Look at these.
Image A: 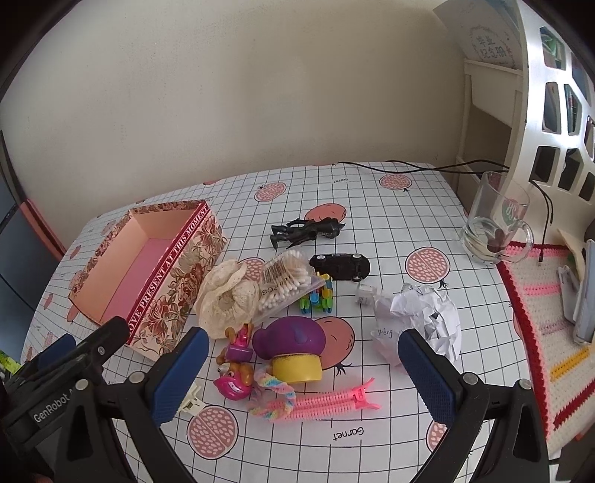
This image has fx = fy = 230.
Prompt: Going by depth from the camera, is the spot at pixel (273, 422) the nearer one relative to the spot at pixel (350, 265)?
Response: Yep

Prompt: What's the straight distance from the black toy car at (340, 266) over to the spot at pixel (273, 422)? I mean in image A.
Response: 22.2 cm

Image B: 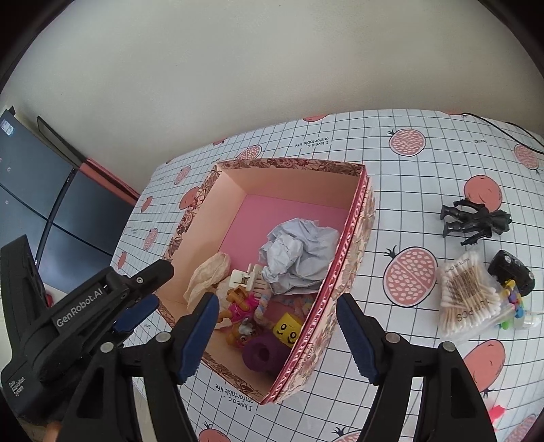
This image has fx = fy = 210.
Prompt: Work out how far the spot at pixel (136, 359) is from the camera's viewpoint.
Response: 5.7 cm

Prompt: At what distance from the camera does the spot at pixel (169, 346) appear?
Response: 6.5 cm

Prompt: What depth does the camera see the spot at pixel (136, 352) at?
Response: 6.0 cm

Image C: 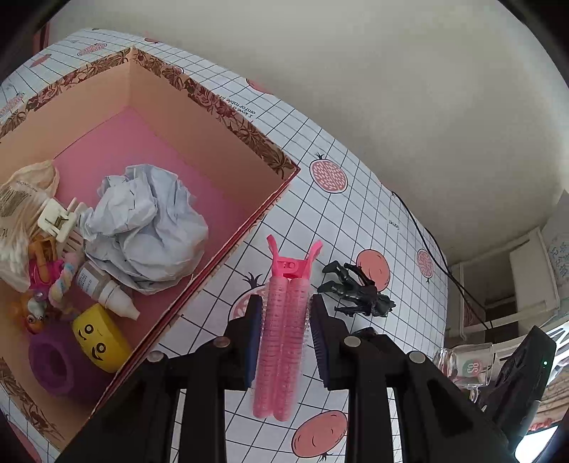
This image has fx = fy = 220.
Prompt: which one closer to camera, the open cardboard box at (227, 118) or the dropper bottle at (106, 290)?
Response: The dropper bottle

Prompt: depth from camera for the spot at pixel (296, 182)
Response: 26.6 cm

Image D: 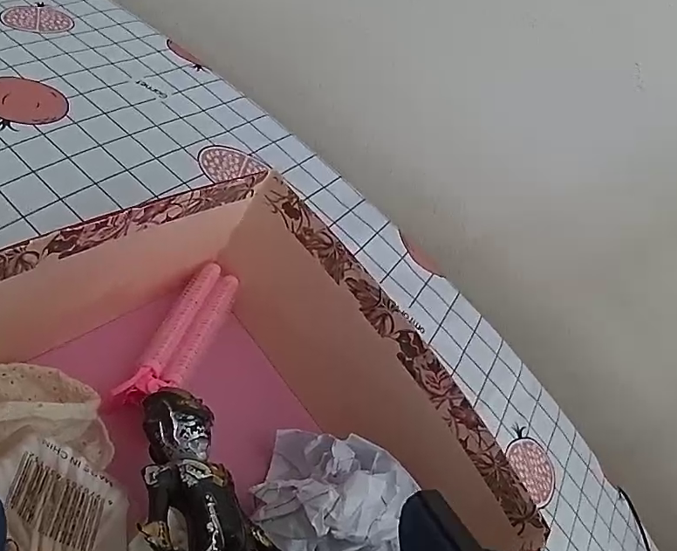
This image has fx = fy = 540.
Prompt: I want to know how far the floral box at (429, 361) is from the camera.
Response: 25.2 cm

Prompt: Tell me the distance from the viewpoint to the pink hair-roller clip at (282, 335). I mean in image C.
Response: 10.7 cm

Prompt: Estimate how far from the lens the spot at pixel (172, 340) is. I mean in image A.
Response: 25.6 cm

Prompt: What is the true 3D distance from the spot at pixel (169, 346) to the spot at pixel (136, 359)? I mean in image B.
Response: 1.7 cm

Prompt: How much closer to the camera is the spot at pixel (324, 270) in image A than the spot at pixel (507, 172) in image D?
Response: 16.0 cm

